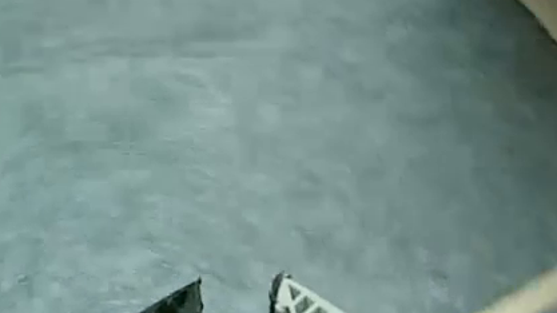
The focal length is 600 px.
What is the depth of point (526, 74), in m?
0.208
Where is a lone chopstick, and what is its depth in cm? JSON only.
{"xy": [544, 290], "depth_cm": 20.9}
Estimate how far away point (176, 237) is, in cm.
24.4
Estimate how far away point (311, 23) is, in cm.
22.6
